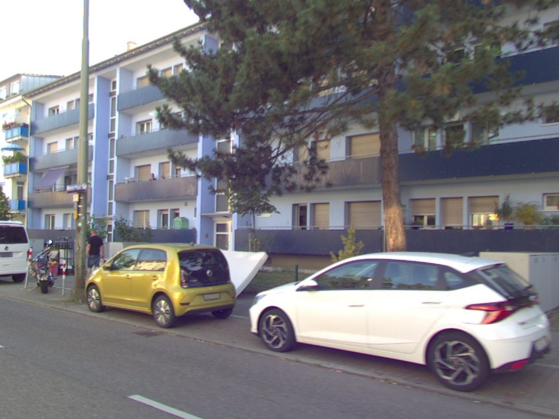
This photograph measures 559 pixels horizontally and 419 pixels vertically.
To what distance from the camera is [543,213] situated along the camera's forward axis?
17.2 meters

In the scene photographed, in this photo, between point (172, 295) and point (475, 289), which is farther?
point (172, 295)

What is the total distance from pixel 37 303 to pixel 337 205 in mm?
13262

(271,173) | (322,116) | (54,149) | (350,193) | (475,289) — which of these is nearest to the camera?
(475,289)

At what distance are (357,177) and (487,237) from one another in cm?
517

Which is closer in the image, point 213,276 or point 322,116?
point 213,276

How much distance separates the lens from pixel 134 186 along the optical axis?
94.2ft

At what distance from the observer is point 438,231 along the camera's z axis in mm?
19108

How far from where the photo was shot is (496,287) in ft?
18.5

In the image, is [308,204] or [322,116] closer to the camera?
[322,116]

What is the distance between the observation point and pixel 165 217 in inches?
1145

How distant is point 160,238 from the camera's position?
27.1m

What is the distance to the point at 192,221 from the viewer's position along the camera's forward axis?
88.8ft

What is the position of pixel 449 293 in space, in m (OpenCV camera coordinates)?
(1.91, 0.94, 5.86)

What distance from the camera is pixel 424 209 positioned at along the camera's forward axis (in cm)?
1974

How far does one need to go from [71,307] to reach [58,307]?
1.07ft

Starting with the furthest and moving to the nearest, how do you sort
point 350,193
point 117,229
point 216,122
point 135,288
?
point 117,229 > point 350,193 > point 216,122 > point 135,288

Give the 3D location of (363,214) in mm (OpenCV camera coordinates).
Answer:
(3445, 202, 21300)

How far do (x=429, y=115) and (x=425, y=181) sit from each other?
359 inches

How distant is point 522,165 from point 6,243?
1659cm

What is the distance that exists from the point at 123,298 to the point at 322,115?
6.10m

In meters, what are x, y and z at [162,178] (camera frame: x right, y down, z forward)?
(-7.11, -1.78, 29.34)

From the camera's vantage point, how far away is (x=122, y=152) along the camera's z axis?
97.1ft
